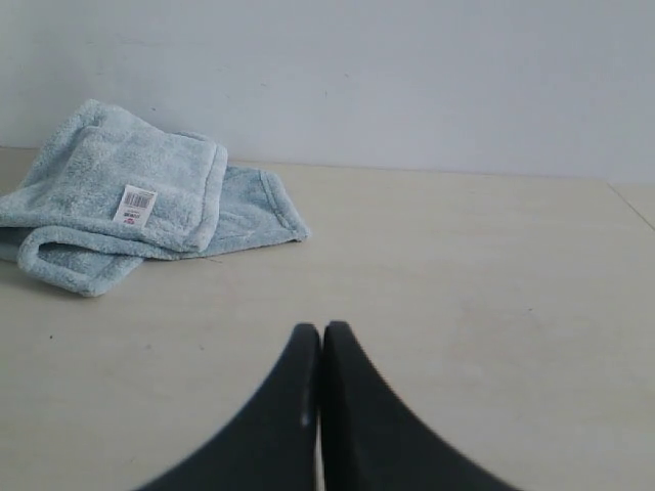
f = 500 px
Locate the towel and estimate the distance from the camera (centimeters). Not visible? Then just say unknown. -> (134, 193), 49 cm
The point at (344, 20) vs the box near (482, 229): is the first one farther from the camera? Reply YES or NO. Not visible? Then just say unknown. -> unknown
